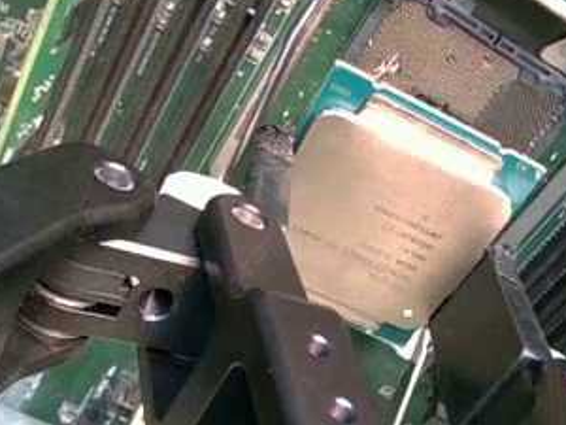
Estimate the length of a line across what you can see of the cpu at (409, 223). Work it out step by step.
True size ≈ 4.2 cm
Opposite edges: (295, 162), (478, 260)
Size in the image = √((478 − 295)² + (260 − 162)²) = 208 px
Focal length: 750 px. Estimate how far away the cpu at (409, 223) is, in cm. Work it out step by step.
Depth = focal length × true size / size in the image = 750 × 4.2 / 208 = 15.1 cm
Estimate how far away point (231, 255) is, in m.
0.10
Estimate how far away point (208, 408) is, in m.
0.09
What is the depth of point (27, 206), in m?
0.09
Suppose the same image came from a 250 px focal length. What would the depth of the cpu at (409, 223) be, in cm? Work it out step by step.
Depth = focal length × true size / size in the image = 250 × 4.2 / 208 = 5.0 cm
